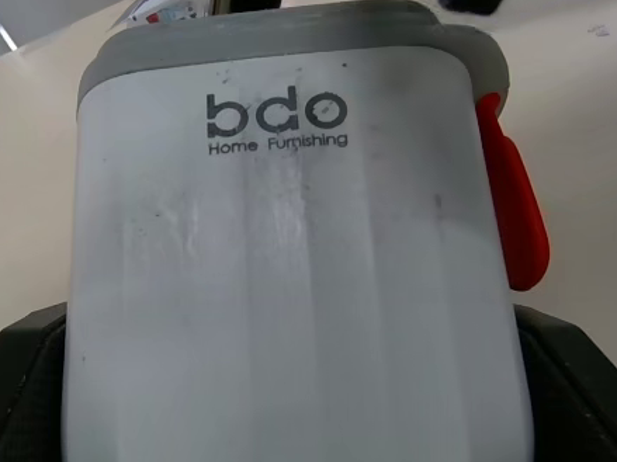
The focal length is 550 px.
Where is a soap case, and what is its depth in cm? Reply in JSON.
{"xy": [291, 311], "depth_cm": 6.6}
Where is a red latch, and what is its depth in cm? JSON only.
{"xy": [512, 214], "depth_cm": 8.9}
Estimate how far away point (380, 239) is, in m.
0.068
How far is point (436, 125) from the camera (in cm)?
7.6
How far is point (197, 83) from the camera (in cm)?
8.0
